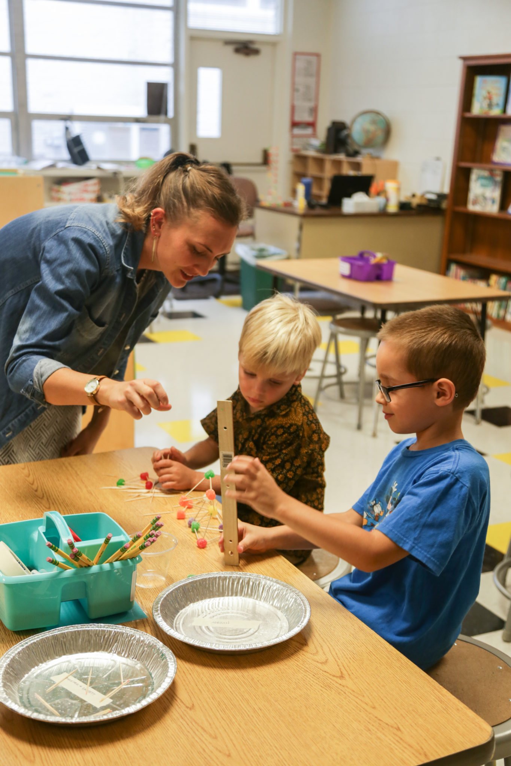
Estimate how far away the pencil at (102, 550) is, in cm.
108.9
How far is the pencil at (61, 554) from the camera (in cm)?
106.1
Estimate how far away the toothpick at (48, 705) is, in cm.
89.6
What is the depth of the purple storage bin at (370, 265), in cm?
428.1
